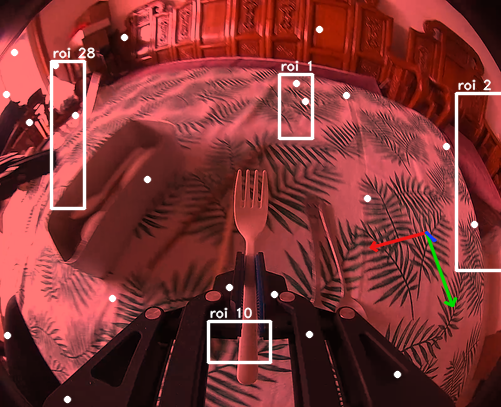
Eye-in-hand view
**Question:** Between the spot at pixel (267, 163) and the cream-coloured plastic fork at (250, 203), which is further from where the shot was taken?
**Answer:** The spot at pixel (267, 163) is further away.

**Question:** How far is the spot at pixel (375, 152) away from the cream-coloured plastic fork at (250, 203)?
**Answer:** Just about 9.1 inches.

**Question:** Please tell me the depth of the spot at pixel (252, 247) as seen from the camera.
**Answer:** I'd say 5.1 inches.

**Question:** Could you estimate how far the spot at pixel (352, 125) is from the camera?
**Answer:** Roughly 11.0 inches.

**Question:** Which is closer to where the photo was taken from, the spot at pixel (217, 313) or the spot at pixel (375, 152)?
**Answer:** The spot at pixel (217, 313) is the nearer one.

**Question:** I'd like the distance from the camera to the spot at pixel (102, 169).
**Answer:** Depth: 8.9 inches.

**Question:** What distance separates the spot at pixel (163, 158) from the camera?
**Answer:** 7.9 inches.

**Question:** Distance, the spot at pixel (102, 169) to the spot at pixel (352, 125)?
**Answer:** It comes to 16.3 inches.

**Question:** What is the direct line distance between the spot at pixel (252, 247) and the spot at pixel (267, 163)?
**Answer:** Looks like 5.4 inches.

